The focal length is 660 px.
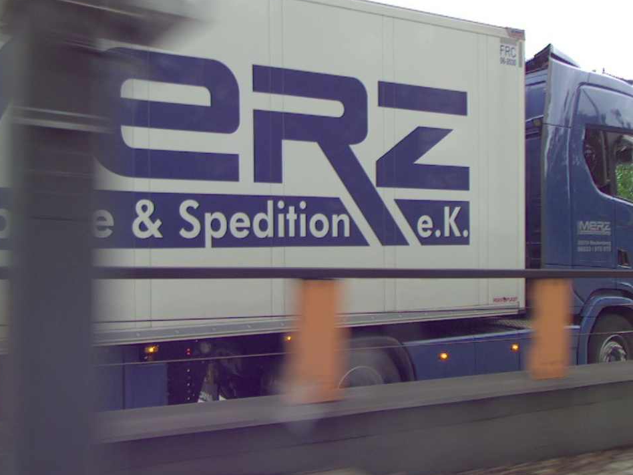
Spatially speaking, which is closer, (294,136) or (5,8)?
(5,8)

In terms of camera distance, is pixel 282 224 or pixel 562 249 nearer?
pixel 282 224

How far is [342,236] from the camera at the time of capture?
597 cm

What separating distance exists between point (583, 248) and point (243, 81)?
4.71 m

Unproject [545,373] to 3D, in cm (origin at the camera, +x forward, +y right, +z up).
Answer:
(481, 159, -92)

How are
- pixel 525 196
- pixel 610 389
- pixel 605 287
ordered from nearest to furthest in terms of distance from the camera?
pixel 610 389
pixel 525 196
pixel 605 287

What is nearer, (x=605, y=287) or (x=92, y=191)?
(x=92, y=191)

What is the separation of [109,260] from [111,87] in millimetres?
579

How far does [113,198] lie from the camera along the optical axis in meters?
2.41

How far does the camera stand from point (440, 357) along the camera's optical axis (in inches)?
262

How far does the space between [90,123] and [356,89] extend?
4.05 meters

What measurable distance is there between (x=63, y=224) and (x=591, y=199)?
7228mm

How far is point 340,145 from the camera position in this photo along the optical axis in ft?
19.4

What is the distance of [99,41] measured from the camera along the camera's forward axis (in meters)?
2.24

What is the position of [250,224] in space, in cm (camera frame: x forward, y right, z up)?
(549, -57, 10)

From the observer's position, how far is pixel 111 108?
7.34ft

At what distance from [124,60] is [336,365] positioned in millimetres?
2239

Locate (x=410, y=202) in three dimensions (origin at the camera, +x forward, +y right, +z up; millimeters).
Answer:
(6404, 872, 320)

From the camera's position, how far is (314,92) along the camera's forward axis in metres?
5.77

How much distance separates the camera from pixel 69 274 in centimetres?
219

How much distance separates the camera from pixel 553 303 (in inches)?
194

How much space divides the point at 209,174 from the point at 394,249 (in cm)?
198

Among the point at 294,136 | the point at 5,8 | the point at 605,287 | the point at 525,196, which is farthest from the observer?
the point at 605,287
